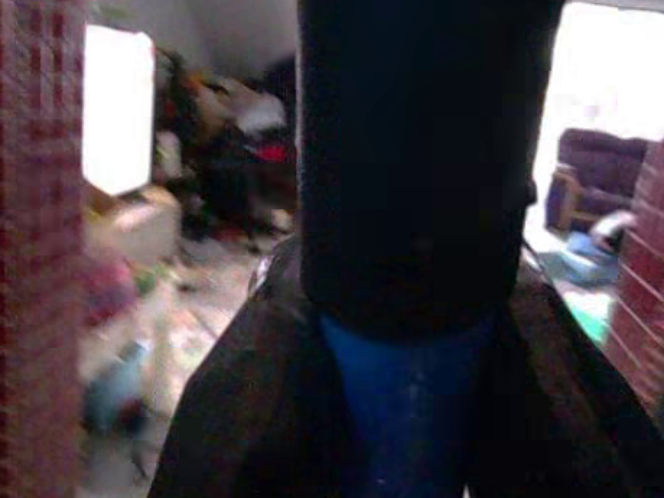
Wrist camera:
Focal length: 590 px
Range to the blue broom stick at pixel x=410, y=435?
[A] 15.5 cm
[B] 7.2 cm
[B]
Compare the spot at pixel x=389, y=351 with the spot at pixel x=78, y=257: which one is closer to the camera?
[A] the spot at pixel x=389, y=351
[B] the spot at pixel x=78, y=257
[A]
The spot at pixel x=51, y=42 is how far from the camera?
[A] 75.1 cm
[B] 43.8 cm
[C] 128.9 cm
[A]
